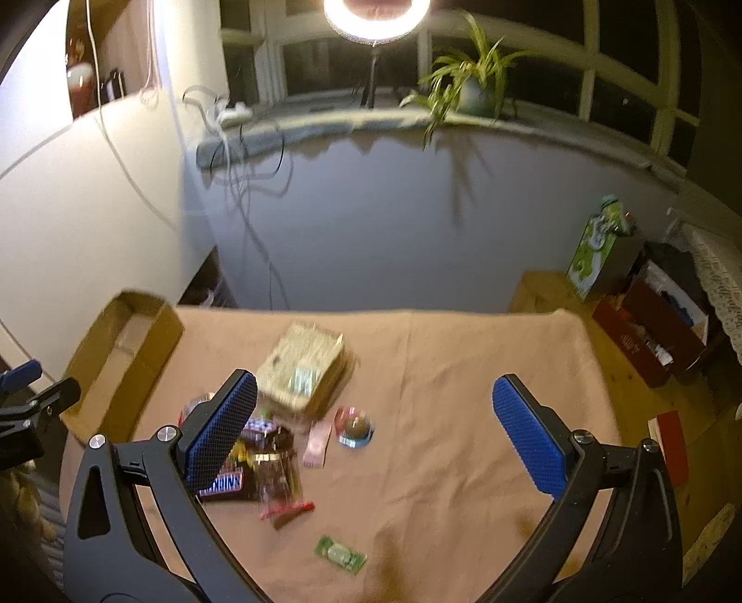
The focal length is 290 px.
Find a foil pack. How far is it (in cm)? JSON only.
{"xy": [303, 366], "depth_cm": 30.3}
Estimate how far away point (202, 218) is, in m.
0.708
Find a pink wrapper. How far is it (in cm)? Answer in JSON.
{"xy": [318, 443], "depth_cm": 26.6}
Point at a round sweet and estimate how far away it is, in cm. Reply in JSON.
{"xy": [354, 429], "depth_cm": 27.1}
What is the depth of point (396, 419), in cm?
28.2
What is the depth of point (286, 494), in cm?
22.4
